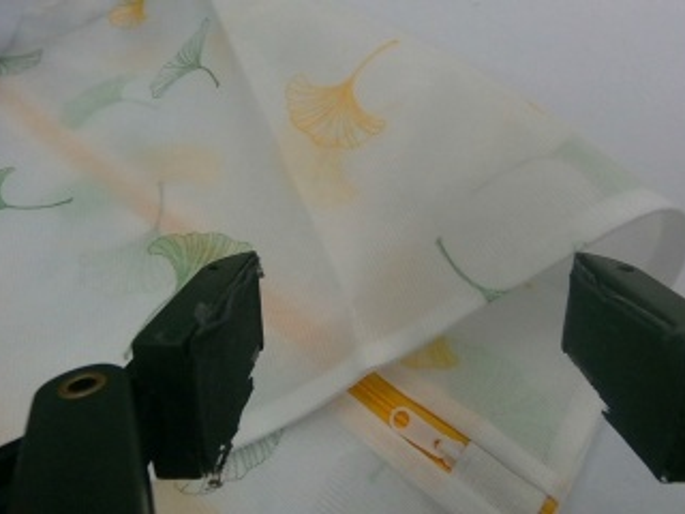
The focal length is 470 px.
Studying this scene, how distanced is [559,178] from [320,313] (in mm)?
95

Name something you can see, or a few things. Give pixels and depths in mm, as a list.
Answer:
- cloth (371, 215): 181 mm

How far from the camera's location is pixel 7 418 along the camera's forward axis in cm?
16.4

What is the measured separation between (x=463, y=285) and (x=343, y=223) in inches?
2.30

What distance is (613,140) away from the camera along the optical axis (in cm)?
21.9

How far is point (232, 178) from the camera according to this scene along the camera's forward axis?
0.22m

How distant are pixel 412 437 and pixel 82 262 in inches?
6.05

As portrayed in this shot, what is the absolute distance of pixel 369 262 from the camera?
17.4cm

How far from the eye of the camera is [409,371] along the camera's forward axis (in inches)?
6.19

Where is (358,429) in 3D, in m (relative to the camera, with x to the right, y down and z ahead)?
(0.005, 0.055, 0.148)

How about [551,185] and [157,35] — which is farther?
[157,35]

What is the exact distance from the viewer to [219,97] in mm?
257

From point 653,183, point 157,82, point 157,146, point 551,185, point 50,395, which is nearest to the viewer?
point 50,395

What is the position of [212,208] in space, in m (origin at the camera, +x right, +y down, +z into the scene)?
(-0.057, -0.022, 0.212)

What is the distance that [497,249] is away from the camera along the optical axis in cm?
14.8

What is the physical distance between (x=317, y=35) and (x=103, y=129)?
12.9 cm

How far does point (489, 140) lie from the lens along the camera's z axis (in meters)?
0.16

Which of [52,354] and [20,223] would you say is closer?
[52,354]
